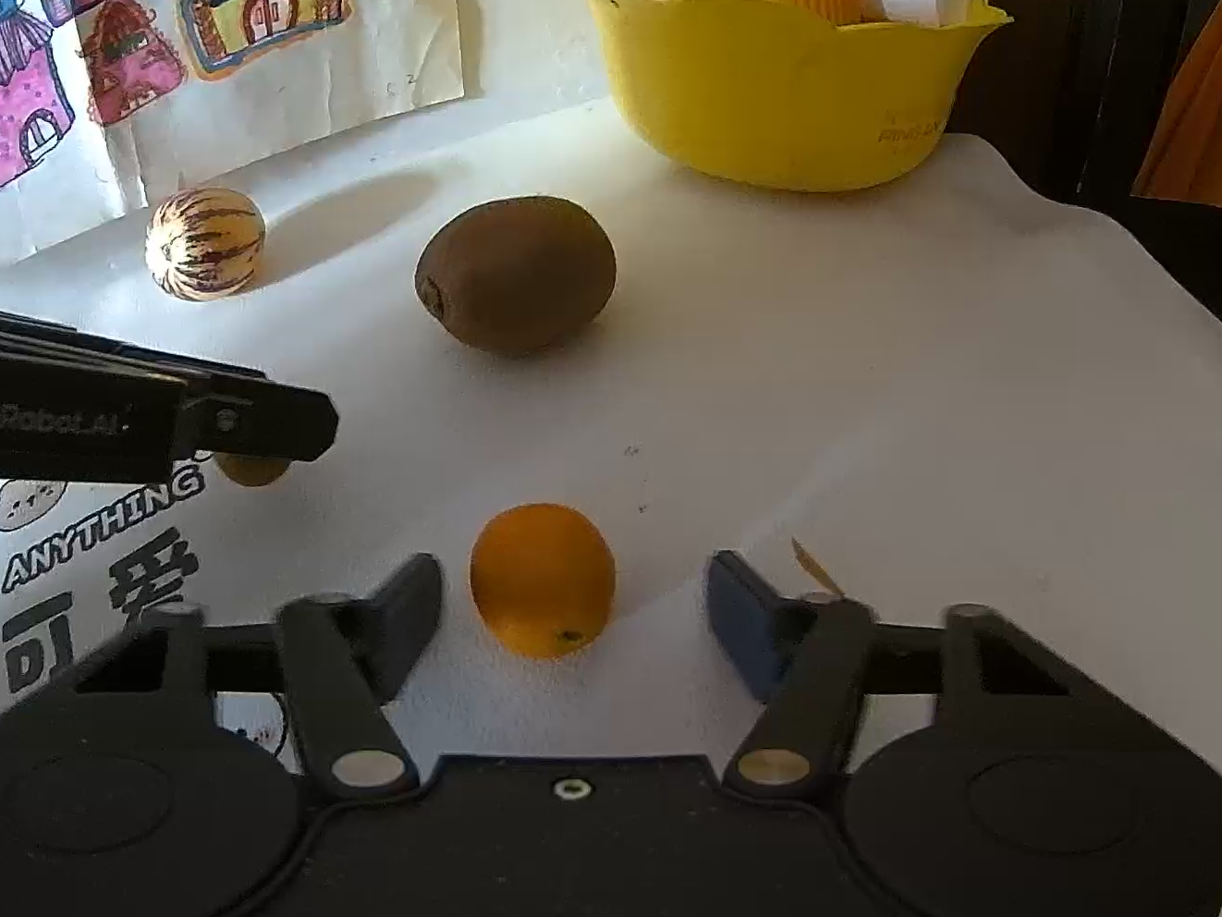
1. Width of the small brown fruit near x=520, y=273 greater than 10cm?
no
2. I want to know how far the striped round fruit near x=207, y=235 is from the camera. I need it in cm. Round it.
24
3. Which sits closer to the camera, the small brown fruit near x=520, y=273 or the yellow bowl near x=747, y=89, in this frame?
small brown fruit
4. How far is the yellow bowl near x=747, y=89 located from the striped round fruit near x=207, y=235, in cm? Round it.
22
